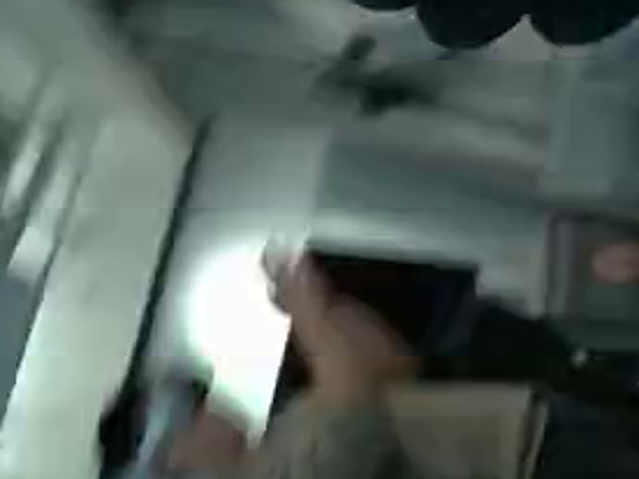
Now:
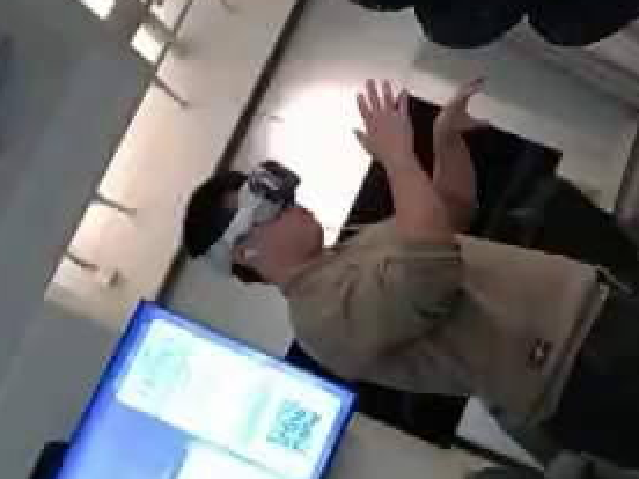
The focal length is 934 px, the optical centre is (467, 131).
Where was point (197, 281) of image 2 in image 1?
out of view
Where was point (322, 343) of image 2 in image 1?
out of view
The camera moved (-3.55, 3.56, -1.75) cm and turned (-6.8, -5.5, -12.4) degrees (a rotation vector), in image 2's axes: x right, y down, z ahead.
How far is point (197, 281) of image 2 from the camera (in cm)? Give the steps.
In image 1: out of view, so can't triangulate
Depth ≈ 382.3 cm
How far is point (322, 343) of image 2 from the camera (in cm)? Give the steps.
In image 1: out of view, so can't triangulate
Depth ≈ 138.7 cm
